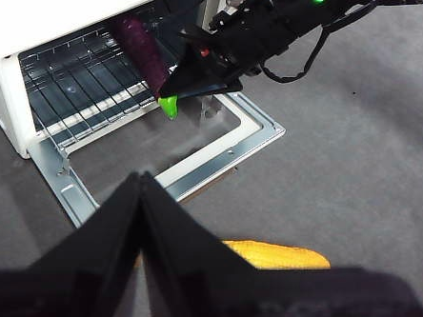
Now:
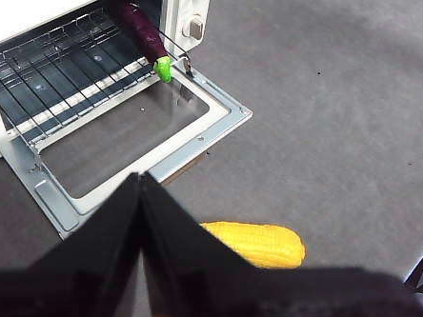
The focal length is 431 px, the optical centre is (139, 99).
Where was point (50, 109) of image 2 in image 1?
[81, 113]
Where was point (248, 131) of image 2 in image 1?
[278, 148]
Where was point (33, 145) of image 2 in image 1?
[63, 148]
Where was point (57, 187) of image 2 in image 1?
[83, 191]
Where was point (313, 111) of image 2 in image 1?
[347, 132]
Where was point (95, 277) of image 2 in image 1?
on the gripper
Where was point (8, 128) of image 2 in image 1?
[38, 129]
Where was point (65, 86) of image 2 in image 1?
[96, 90]
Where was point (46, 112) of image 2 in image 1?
[76, 116]
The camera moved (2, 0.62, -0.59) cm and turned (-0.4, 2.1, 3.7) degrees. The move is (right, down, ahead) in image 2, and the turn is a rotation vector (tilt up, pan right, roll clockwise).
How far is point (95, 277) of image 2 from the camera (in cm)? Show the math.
Same point in image 1: it moves with the camera, so can't triangulate
Depth ~ 7.0 cm
